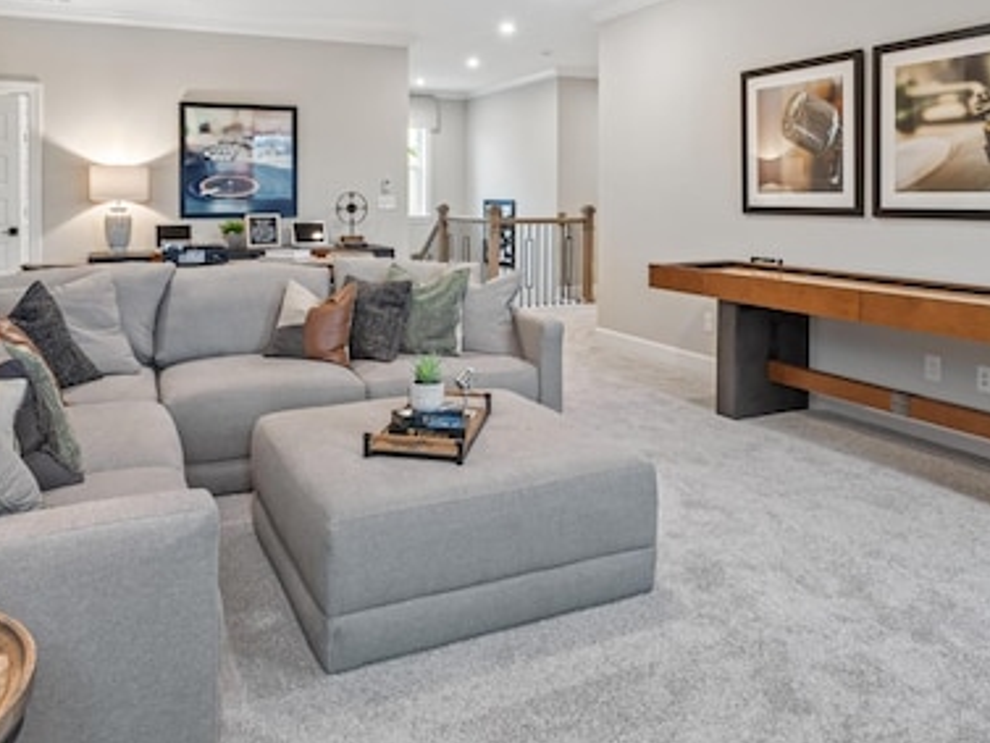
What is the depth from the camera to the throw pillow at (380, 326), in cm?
408.6
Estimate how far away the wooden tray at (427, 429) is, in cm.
252.7
